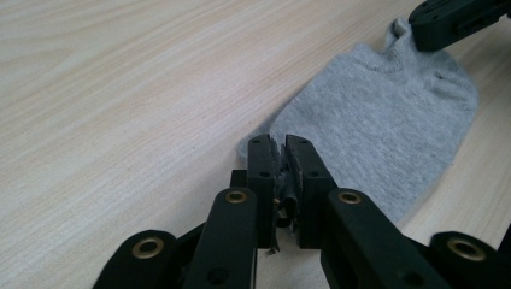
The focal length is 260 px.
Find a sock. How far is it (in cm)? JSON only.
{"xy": [382, 111], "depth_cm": 13.9}
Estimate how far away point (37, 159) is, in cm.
12.3
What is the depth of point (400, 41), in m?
0.165
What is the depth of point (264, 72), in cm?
16.7
